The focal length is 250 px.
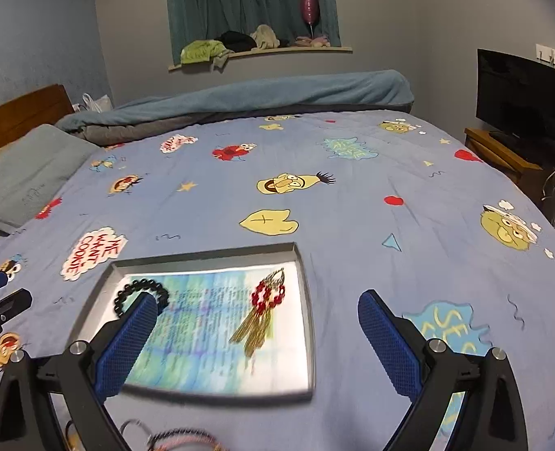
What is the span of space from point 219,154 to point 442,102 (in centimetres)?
189.2

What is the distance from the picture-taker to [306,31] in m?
2.098

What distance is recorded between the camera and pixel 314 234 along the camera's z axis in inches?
15.28

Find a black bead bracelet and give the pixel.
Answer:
(142,291)

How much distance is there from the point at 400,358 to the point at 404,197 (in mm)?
429

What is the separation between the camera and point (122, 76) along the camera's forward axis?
173.6cm

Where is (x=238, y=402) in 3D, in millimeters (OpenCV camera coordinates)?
(-33, 165, 191)

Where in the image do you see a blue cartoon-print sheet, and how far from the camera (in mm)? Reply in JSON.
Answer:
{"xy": [340, 186], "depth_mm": 494}

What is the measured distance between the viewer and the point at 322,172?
1.819ft

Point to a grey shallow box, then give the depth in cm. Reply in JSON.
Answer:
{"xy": [309, 317], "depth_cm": 23.8}

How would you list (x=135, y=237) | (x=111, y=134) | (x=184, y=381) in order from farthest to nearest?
(x=111, y=134) > (x=135, y=237) > (x=184, y=381)

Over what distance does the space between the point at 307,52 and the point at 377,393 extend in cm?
231.1

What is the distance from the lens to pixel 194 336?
264 mm

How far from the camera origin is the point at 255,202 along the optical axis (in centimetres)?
48.4

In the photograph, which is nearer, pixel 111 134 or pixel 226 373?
pixel 226 373

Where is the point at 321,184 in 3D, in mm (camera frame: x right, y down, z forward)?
(90, -83, 508)

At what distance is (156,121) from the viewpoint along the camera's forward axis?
1001mm

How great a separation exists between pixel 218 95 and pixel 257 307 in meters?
1.018

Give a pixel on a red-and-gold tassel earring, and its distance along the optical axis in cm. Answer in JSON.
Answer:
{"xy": [264, 309], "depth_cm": 28.8}

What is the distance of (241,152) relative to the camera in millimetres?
709

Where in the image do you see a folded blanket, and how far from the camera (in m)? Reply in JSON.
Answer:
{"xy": [258, 92], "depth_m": 1.008}

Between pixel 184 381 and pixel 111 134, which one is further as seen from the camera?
pixel 111 134
